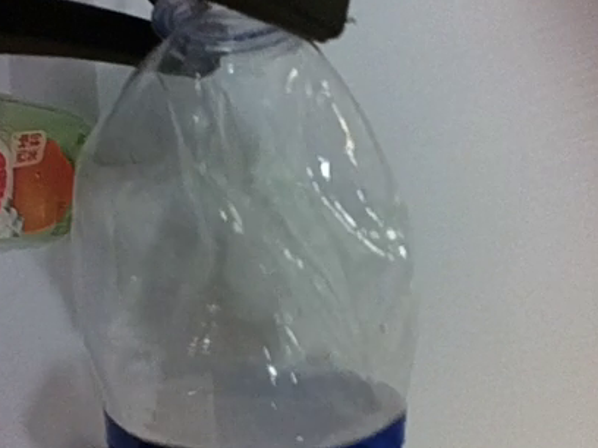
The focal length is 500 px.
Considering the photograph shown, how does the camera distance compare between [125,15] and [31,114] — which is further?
[31,114]

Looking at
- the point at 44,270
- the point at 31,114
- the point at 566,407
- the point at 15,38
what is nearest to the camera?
the point at 15,38

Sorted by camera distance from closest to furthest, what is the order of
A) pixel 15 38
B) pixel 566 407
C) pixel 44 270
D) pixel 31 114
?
1. pixel 15 38
2. pixel 566 407
3. pixel 31 114
4. pixel 44 270

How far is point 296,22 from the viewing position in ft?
0.264

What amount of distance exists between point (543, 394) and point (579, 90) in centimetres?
13.2

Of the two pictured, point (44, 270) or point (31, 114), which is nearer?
point (31, 114)

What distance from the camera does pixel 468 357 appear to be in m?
0.201

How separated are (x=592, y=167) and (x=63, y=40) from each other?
198mm

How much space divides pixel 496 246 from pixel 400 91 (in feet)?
0.263

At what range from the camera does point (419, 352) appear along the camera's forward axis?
20.8 centimetres

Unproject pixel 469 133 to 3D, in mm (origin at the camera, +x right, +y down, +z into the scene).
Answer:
(74, -39, 205)

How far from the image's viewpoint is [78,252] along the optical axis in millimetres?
280

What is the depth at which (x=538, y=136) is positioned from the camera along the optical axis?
194mm

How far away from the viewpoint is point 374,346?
0.705 ft

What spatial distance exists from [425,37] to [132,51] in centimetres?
15.8

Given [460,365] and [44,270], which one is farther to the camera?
[44,270]

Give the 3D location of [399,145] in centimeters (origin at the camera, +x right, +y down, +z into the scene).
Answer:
(4.4, -3.5, 21.5)

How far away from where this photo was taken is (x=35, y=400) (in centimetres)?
29.3

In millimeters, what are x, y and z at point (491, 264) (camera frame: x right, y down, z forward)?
(81, 17, 199)

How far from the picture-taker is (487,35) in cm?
20.2

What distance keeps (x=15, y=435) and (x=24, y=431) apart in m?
0.014

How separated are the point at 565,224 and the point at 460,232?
0.149ft

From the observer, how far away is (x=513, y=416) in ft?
0.629
